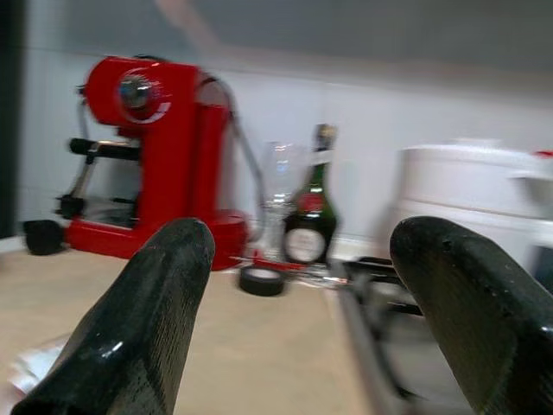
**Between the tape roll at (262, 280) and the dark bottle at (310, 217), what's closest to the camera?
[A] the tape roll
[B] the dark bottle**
A

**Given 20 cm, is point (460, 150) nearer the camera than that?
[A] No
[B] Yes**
A

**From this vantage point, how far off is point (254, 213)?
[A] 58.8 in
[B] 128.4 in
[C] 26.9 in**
C

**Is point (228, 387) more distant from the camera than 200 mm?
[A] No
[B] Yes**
B

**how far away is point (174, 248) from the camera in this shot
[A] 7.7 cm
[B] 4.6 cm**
A

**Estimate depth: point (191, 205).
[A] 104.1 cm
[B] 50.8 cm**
B

